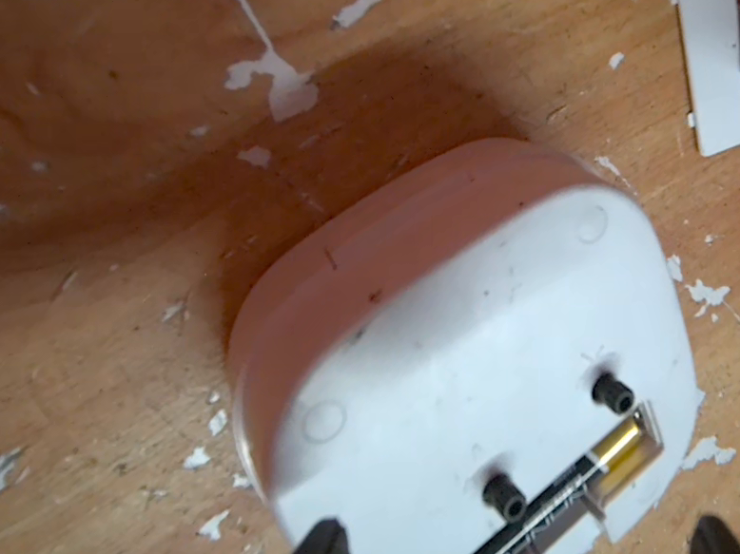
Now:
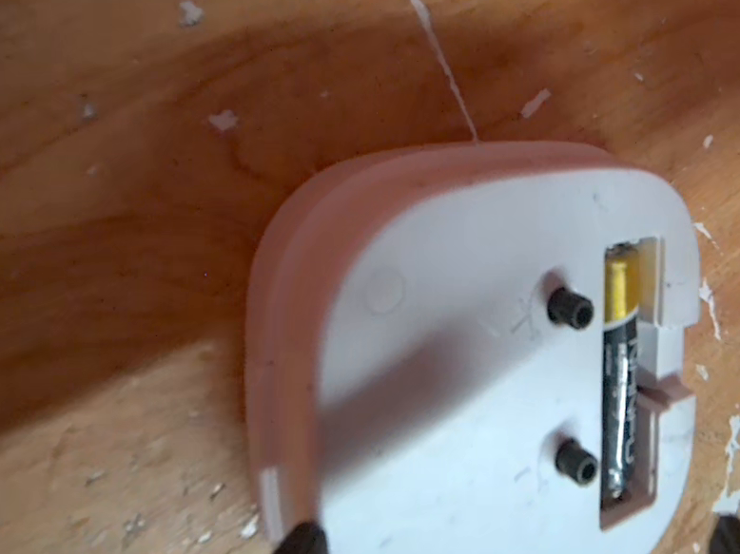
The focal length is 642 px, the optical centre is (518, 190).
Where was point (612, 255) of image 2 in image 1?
moved
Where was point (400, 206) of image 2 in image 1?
moved
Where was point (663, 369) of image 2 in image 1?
moved
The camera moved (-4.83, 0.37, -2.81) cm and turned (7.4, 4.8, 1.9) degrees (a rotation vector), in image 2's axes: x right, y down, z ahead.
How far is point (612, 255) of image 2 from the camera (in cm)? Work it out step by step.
Same point in image 1: it moved, so can't triangulate
Estimated depth: about 12.8 cm
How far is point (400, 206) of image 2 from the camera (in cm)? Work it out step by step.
Same point in image 1: it moved, so can't triangulate
Estimated depth: about 10.0 cm
